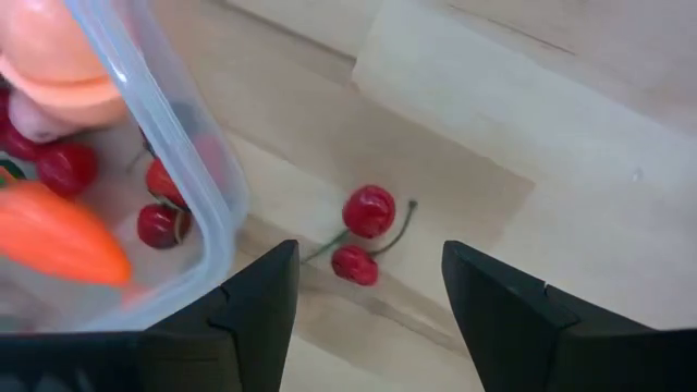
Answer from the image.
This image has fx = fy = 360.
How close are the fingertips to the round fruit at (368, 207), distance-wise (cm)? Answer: roughly 4.8 centimetres
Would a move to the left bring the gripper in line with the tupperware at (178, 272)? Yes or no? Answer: yes
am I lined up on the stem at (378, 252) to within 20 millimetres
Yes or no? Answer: no
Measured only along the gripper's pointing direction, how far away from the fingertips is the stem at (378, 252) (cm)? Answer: 6.2 centimetres forward.
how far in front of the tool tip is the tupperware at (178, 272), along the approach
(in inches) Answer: The tupperware at (178, 272) is 3.0 inches ahead.
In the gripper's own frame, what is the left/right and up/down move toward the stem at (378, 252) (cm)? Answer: It's 0.5 centimetres right and 3.3 centimetres down.
